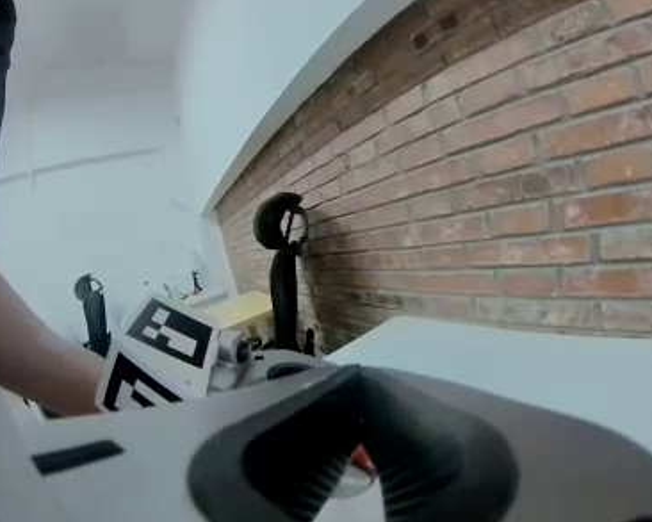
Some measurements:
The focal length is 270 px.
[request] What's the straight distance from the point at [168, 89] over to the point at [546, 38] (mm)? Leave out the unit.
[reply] 2929
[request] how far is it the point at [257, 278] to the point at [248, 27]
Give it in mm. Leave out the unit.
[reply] 1327
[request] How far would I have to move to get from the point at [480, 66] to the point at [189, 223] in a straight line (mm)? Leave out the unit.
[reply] 2388
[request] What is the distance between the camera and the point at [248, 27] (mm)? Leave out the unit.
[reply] 736
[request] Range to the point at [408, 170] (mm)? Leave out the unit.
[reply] 553
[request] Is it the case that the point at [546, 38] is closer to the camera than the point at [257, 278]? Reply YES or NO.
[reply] YES
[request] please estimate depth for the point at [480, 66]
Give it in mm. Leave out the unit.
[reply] 349
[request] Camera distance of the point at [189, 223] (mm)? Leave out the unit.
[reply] 2256
